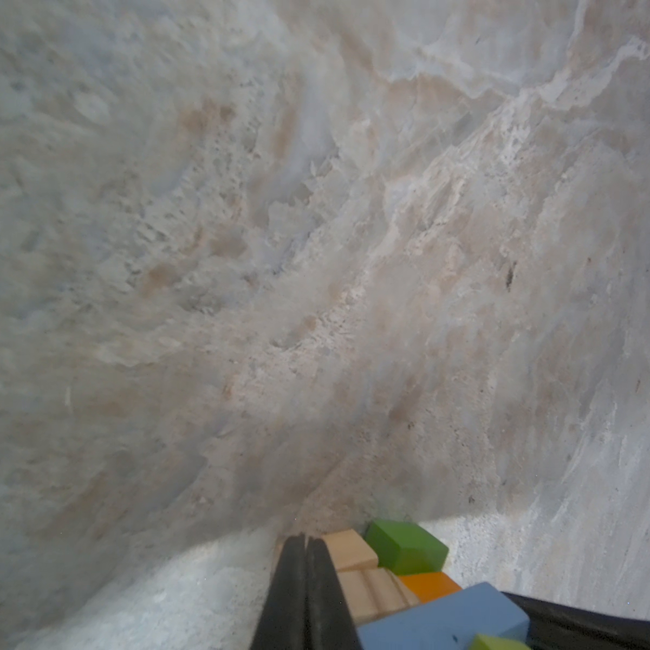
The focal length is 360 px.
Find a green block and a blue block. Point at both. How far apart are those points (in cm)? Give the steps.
Green block: at (404, 545), depth ≈ 12.3 cm
Blue block: at (441, 624), depth ≈ 9.2 cm
Gap across the image ≈ 0.3 cm
Depth gap = 12.3 - 9.2 = 3.1 cm
Total distance = √(gap across the image² + depth gap²) = √(0.3² + 3.1²) = 3.1 cm
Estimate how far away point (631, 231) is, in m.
0.200
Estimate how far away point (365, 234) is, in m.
0.108
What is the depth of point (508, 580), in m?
0.198
